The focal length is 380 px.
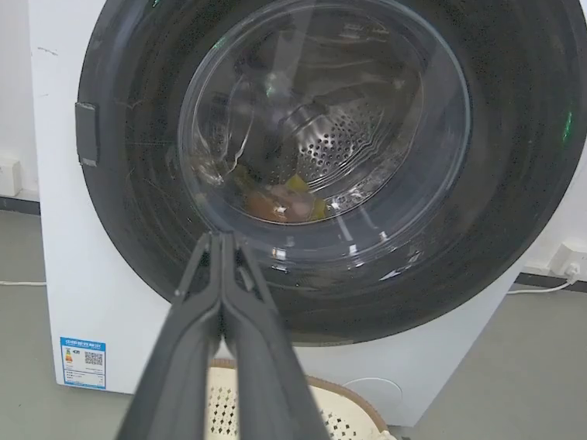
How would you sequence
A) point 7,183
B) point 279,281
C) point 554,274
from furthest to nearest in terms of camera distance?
point 554,274, point 7,183, point 279,281

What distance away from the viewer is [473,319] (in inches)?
22.59

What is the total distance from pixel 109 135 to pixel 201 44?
0.127 metres

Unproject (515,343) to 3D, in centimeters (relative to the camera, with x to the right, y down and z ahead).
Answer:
(54.3, 30.8, 102.9)

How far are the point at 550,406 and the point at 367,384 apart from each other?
0.503m

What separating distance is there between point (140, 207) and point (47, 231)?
0.464 feet

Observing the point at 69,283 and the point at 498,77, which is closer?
the point at 498,77

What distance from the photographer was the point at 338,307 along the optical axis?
1.563 feet

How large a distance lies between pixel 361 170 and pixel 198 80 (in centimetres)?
21.7

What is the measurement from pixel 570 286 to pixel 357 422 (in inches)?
43.29

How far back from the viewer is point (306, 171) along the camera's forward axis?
1.543ft

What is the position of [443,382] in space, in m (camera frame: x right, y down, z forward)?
(0.232, 0.256, 0.638)

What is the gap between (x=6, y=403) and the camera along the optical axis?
53.6 cm

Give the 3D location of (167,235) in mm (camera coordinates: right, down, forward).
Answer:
(-145, 19, 419)

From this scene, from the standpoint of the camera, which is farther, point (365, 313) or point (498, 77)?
point (365, 313)

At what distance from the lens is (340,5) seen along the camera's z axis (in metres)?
0.354

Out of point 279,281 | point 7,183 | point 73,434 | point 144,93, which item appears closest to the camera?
point 144,93

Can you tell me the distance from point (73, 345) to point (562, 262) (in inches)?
53.16

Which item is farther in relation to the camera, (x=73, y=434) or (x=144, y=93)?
(x=73, y=434)

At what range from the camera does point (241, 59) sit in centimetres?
38.3

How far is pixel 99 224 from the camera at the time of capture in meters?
0.430

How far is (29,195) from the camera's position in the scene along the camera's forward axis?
96.4 cm

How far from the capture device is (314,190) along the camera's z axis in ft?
1.581
